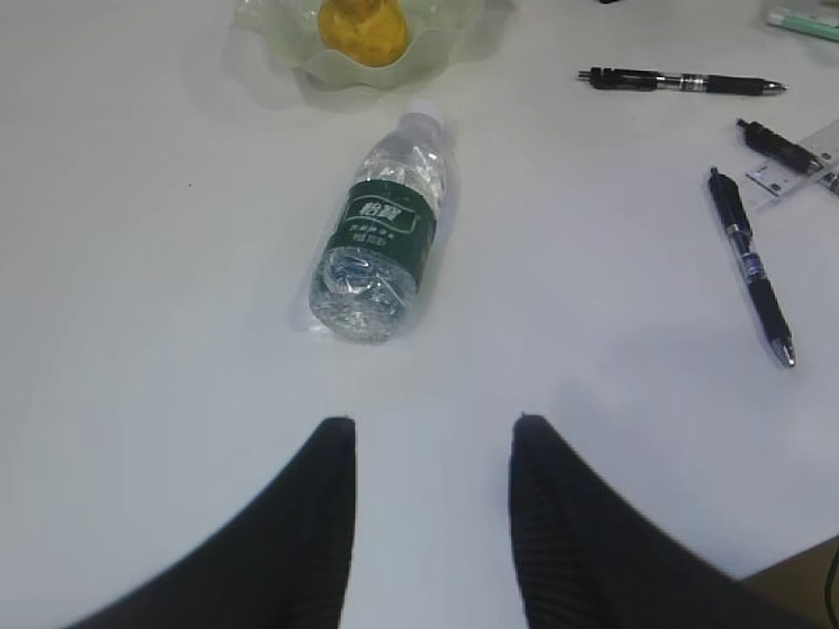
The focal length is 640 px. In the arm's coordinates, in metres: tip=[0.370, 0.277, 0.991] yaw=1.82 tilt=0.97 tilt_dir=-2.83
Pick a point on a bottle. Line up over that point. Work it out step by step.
Bottle: at (369, 275)
Going straight down, the gripper lands at: (470, 628)
Offset right in the image: about -0.049 m
Offset up in the image: about 0.170 m
Image right, in the arm's axes = (cos(yaw), sin(yaw)) = (cos(1.82), sin(1.82)) = (-0.247, 0.969)
Image up, in the arm's axes = (-sin(yaw), cos(yaw)) = (-0.969, -0.247)
Move = offset right * image right + offset up * image up = -0.049 * (-0.247, 0.969) + 0.170 * (-0.969, -0.247) = (-0.153, -0.089) m
Target = tip + move = (0.370, 0.277) + (-0.153, -0.089) = (0.217, 0.188) m
Length of the move = sqrt((-0.153)^2 + (-0.089)^2) = 0.177 m
Already lined up (within 0.02 m)? 0.177 >= 0.02, so no
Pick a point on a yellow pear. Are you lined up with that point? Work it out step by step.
Yellow pear: at (369, 29)
Going straight down, the gripper lands at: (470, 628)
Offset right in the image: about -0.060 m
Offset up in the image: about 0.405 m
Image right, in the arm's axes = (cos(yaw), sin(yaw)) = (cos(1.82), sin(1.82)) = (-0.247, 0.969)
Image up, in the arm's axes = (-sin(yaw), cos(yaw)) = (-0.969, -0.247)
Move = offset right * image right + offset up * image up = -0.060 * (-0.247, 0.969) + 0.405 * (-0.969, -0.247) = (-0.378, -0.158) m
Target = tip + move = (0.370, 0.277) + (-0.378, -0.158) = (-0.008, 0.119) m
Length of the move = sqrt((-0.378)^2 + (-0.158)^2) = 0.410 m
Lined up (within 0.02 m)? 0.410 >= 0.02, so no
